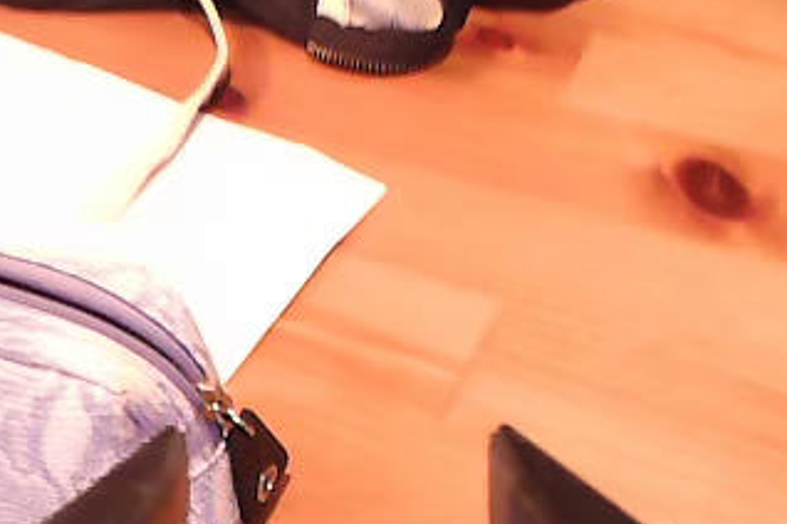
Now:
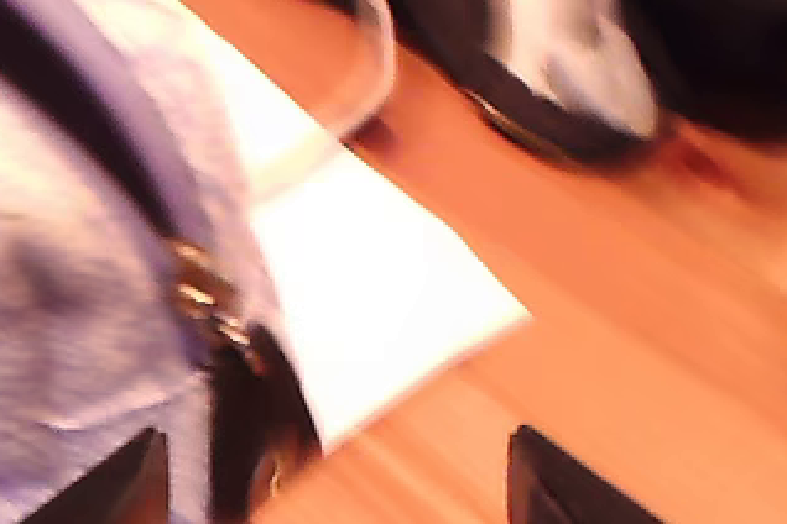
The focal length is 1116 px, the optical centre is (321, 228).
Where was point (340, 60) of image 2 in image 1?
[181, 48]
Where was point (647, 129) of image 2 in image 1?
[436, 22]
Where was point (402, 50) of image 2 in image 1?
[228, 24]
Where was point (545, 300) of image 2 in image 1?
[395, 175]
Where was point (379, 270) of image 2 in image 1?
[260, 197]
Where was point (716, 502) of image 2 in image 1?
[562, 277]
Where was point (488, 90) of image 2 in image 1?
[306, 33]
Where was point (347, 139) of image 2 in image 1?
[205, 107]
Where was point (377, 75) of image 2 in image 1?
[214, 50]
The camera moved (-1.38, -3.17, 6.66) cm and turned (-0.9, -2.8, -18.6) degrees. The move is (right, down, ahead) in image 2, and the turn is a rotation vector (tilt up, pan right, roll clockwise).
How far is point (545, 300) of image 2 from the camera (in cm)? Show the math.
In image 1: (395, 175)
Lens distortion: small
Corrected for the turn = (395, 175) rotated by (0.9, 2.8, 18.6) degrees = (465, 193)
Parallax in y = 193 - 300 = -107 px
Pixels from centre = 193 - 228 = -35 px
Depth = (focal length * move down - pixels from centre * move ahead) / parallax = (1116 * (-3.17) - (-35) * 6.66) / (-107) = (-3537.72 - (-233.1)) / (-107) = -3304.62 / (-107) = 30.9 cm
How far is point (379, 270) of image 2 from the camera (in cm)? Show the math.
In image 1: (260, 197)
Lens distortion: small
Corrected for the turn = (260, 197) rotated by (0.9, 2.8, 18.6) degrees = (330, 171)
Parallax in y = 171 - 270 = -99 px
Pixels from centre = 171 - 228 = -57 px
Depth = (focal length * move down - pixels from centre * move ahead) / parallax = (1116 * (-3.17) - (-57) * 6.66) / (-99) = (-3537.72 - (-379.62)) / (-99) = -3158.1 / (-99) = 31.9 cm
